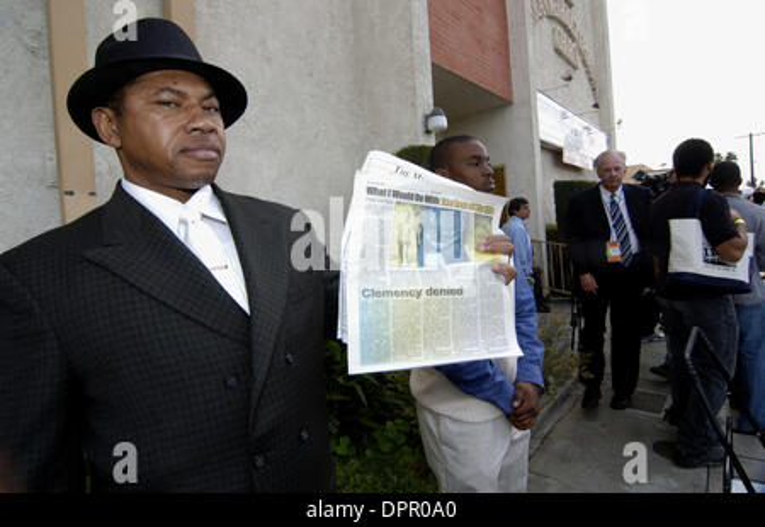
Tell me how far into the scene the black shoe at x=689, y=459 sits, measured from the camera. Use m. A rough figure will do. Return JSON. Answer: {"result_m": 2.0}
